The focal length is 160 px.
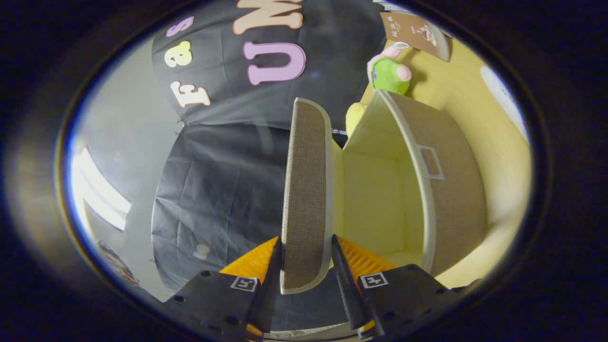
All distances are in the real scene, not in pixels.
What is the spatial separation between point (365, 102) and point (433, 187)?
629mm

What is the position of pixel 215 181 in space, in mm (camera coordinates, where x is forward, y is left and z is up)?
(775, 519, -32)

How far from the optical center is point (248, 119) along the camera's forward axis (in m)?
0.888

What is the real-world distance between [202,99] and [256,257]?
3.532 ft

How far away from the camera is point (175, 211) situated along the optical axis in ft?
2.260

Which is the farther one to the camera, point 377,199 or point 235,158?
point 235,158

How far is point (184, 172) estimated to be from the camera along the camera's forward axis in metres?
0.772

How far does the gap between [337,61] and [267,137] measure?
62.4 centimetres

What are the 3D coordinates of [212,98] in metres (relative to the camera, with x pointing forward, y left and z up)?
(0.703, 0.582, 0.552)

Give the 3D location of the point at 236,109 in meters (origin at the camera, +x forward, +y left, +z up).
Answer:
(0.809, 0.437, 0.472)

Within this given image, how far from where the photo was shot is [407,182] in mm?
305

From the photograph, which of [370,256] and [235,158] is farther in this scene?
[235,158]

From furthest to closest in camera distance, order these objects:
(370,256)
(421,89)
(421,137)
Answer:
(421,89) → (421,137) → (370,256)

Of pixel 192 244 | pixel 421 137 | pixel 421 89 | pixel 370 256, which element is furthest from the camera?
pixel 192 244

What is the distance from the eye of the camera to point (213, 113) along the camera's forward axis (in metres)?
0.827

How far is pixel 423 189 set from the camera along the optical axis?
93 millimetres

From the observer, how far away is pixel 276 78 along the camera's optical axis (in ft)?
2.025

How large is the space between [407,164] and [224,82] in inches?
36.75

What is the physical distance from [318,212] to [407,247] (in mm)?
282

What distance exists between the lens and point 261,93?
27.70 inches

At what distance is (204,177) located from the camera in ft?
2.544

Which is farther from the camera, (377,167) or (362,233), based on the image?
(377,167)

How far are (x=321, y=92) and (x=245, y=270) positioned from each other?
2.734ft
